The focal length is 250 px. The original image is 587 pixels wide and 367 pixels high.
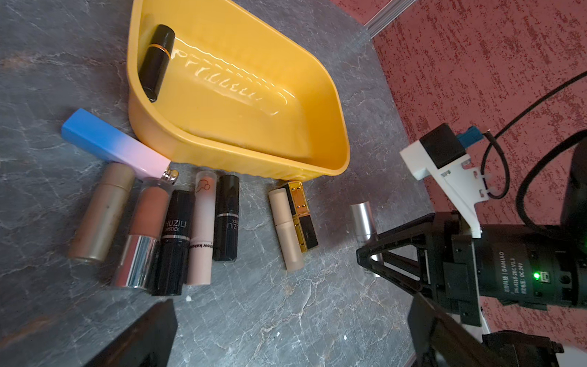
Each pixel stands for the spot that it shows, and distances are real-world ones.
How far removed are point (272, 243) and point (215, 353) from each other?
0.105 metres

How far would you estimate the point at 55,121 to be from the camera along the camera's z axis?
18.0 cm

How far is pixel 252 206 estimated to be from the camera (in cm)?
27.3

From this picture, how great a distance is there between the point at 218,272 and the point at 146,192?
0.294 feet

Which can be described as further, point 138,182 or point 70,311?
point 138,182

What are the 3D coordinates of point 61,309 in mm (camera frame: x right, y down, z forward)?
(-144, 73, 156)

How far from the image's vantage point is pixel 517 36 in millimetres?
557

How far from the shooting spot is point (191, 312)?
8.05 inches

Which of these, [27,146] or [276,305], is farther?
[276,305]

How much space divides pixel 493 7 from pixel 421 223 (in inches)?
25.77

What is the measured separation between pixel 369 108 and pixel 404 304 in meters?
0.382

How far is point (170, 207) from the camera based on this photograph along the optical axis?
20.2 centimetres

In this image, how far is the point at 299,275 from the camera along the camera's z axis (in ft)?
0.947

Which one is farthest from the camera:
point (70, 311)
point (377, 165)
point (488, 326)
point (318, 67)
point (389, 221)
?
point (488, 326)

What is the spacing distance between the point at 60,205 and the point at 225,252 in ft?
0.391

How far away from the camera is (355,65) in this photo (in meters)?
0.588

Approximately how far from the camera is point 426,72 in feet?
2.288

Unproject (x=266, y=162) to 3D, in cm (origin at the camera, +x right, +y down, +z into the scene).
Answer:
(-2.5, -1.8, 22.8)

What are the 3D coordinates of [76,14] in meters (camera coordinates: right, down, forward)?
(-0.191, -0.139, 0.210)

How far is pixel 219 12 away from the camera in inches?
10.11

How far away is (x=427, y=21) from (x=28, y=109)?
0.857 metres

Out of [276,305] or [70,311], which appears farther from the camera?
[276,305]

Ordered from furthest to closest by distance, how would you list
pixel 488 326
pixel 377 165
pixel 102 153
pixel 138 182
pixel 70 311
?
pixel 488 326 → pixel 377 165 → pixel 138 182 → pixel 102 153 → pixel 70 311
